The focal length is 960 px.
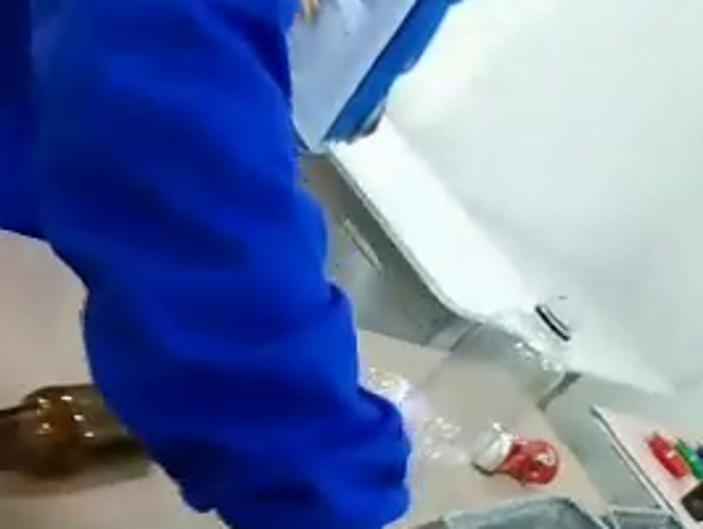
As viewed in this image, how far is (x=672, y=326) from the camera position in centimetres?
350.9

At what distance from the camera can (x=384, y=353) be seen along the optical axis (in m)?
1.089

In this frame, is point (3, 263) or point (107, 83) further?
point (3, 263)

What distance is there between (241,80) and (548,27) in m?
2.265

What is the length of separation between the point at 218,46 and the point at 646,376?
2561 millimetres

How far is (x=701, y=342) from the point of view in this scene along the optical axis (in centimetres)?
345.2

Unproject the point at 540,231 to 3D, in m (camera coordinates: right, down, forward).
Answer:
(0.619, -0.116, 3.125)

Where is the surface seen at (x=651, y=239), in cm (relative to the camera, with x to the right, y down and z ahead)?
(111.0, -11.1, 345.7)

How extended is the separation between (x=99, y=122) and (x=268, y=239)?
0.089 metres

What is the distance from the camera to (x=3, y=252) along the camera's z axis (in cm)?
67.7

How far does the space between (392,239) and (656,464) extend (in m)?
1.031

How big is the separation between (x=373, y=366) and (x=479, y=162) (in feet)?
6.041

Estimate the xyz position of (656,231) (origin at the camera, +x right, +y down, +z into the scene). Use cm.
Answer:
(112.4, -14.1, 343.8)

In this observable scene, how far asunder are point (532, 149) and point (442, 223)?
3.524 feet

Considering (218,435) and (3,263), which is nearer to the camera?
(218,435)

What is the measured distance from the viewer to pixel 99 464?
0.549 metres

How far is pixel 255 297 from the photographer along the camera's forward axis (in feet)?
1.311

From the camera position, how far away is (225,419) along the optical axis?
1.320 feet

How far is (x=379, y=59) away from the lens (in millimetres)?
1450

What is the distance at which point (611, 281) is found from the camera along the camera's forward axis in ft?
11.570
